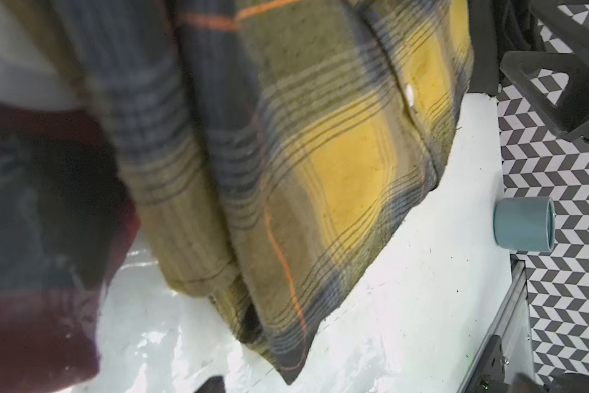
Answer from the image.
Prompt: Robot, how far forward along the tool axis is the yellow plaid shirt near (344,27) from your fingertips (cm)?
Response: About 9.2cm along the axis.

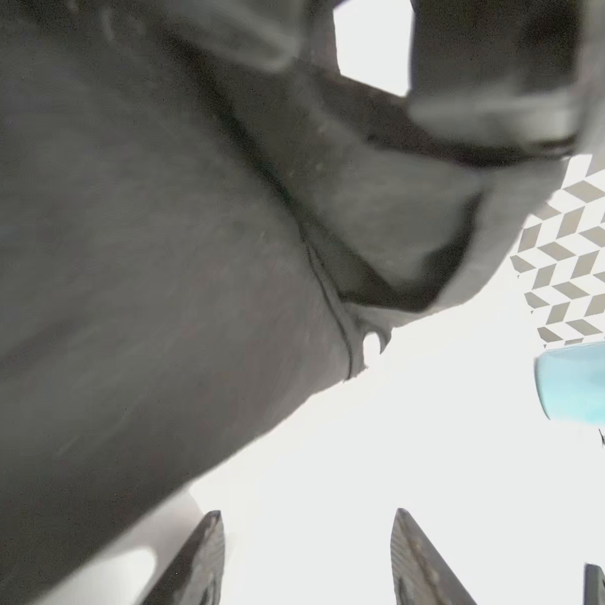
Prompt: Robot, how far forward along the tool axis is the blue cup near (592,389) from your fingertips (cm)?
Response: About 18.1cm along the axis.

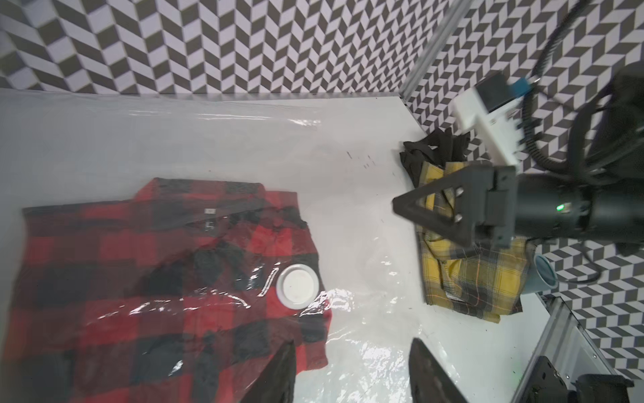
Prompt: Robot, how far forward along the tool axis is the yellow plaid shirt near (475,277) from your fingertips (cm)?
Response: About 26.4cm along the axis.

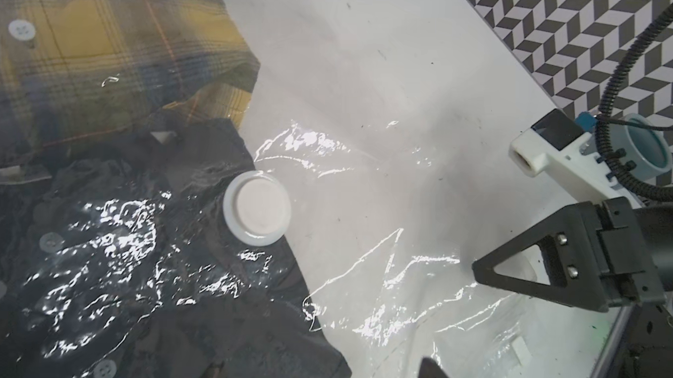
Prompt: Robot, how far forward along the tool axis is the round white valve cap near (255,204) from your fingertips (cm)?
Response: About 16.2cm along the axis.

